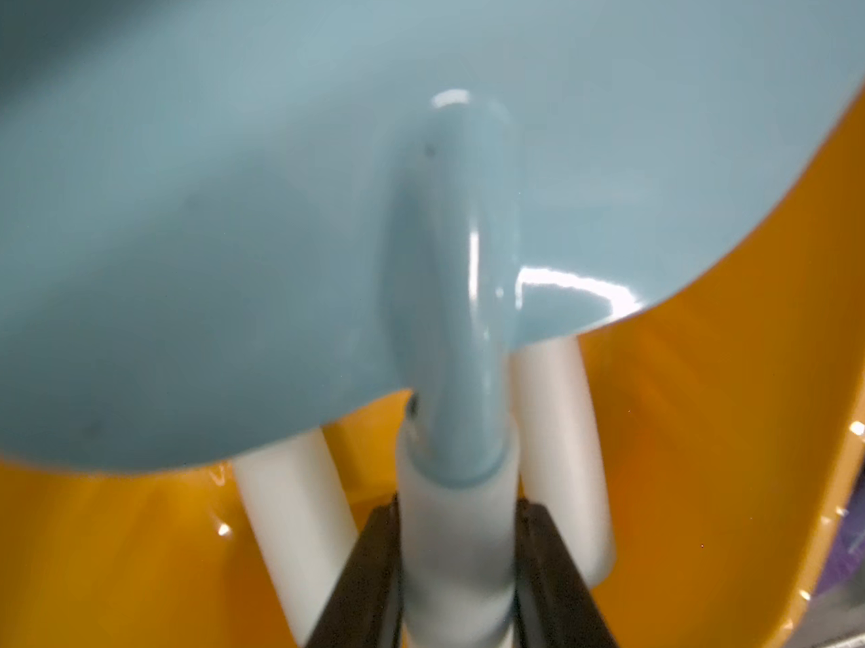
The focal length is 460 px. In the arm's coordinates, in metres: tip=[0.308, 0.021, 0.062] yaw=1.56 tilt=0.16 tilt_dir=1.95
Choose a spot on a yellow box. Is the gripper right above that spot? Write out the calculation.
Yellow box: pixel (775, 378)
Where the gripper would land: (450, 534)
Error right in the image ≈ 0.062 m
Error up in the image ≈ 0.033 m
Image right, in the arm's axes = (cos(yaw), sin(yaw)) = (cos(1.56), sin(1.56)) = (0.011, 1.000)
Image up, in the arm's axes = (-sin(yaw), cos(yaw)) = (-1.000, 0.011)
Move = error right · image right + error up · image up = 0.062 · (0.011, 1.000) + 0.033 · (-1.000, 0.011) = (-0.032, 0.062) m
Goal = tip + move = (0.308, 0.021) + (-0.032, 0.062) = (0.276, 0.083) m
Distance to move = √((-0.032)² + 0.062²) = 0.070 m
Lined up (within 0.02 m)? 0.070 ≥ 0.02, so no
